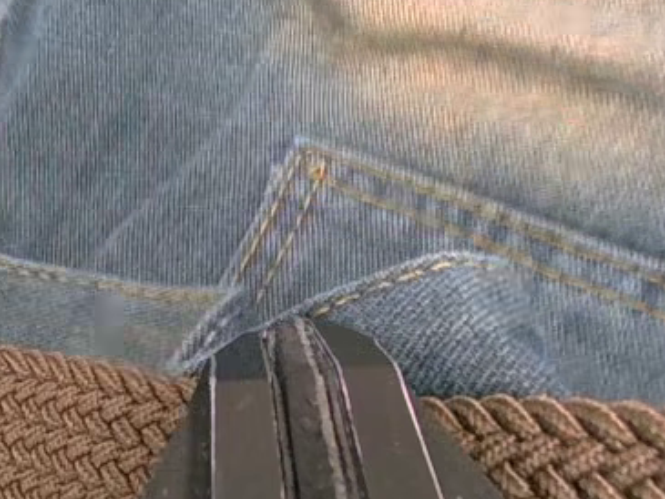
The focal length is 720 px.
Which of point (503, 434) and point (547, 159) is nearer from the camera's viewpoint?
point (503, 434)

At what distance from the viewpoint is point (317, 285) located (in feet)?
0.36

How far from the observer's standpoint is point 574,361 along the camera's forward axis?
10.3 centimetres

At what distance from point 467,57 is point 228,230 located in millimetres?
54

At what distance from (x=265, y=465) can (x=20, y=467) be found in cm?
4.8

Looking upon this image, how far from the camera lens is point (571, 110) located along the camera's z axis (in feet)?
0.41

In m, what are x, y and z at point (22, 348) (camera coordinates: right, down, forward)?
(-0.046, 0.014, 0.099)

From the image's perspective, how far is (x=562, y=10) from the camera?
133 mm

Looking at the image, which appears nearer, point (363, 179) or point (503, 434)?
point (503, 434)

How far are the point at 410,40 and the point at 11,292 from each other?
85mm

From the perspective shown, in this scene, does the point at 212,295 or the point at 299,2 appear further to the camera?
the point at 299,2

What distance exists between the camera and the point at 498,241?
117mm

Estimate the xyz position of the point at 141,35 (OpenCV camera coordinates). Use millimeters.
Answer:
(-40, -45, 148)

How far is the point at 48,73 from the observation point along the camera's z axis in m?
0.15

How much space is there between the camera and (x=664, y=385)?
0.10 m

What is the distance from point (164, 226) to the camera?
0.12 m

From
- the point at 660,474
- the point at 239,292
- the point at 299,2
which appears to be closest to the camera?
the point at 660,474

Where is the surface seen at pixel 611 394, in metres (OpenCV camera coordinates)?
(0.037, 0.020, 0.100)

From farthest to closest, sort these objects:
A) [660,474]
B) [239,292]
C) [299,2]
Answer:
1. [299,2]
2. [239,292]
3. [660,474]

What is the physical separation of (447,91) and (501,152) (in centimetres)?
1.6

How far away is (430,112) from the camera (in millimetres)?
130

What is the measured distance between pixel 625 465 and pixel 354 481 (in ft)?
0.11
